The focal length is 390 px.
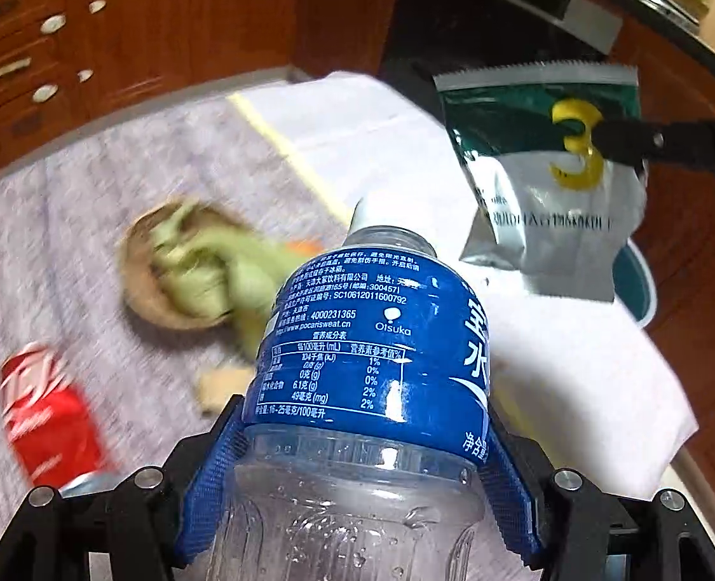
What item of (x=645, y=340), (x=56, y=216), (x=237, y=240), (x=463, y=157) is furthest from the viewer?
(x=645, y=340)

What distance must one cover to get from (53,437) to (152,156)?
30.0 centimetres

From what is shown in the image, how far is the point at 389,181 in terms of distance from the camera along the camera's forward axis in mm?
372

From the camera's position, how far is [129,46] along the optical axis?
940 millimetres

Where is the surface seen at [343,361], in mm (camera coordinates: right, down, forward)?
(-3, 16, 86)

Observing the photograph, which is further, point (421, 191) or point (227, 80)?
point (227, 80)

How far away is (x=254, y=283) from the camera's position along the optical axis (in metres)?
0.20

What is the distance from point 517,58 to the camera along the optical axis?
27.74 inches

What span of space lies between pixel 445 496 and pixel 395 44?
1172mm

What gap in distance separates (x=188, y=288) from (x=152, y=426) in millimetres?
89

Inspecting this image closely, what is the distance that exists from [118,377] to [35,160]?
1351 mm

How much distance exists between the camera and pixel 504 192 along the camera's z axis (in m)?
0.18

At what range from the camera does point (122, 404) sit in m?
0.21

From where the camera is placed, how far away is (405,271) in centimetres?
9.8

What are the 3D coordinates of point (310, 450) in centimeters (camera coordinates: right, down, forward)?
(-1.0, 3.4, 7.8)

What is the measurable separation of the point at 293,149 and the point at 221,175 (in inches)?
3.23

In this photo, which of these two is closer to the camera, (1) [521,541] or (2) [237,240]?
(1) [521,541]

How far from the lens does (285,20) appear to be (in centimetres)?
122.5

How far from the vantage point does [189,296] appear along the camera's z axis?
220mm

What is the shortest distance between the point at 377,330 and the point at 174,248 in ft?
0.64

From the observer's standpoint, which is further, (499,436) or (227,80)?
(227,80)

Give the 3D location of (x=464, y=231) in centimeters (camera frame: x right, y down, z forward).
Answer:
(9.9, -5.5, 35.0)

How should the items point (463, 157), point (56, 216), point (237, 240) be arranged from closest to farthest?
point (463, 157) < point (237, 240) < point (56, 216)
